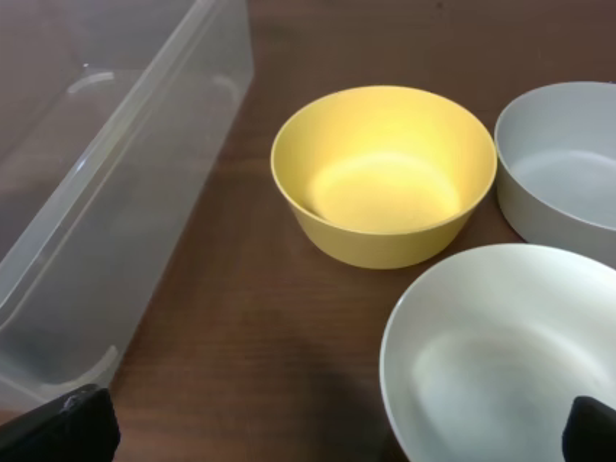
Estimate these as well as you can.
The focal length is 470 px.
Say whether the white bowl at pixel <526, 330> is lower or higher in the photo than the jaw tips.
Higher

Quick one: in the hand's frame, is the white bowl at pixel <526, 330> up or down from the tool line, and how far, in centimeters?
Down 5.3 cm

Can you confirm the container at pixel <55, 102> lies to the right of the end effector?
No

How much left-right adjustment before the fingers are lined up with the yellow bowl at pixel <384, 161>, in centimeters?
Right 3.2 cm

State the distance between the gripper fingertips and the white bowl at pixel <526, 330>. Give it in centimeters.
15.9 cm

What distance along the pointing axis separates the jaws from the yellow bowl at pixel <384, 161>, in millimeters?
233 mm

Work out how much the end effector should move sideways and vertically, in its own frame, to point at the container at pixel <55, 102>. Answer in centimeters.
Left 22.5 cm, up 3.0 cm

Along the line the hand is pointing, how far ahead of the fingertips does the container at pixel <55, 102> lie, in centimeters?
31.9 cm

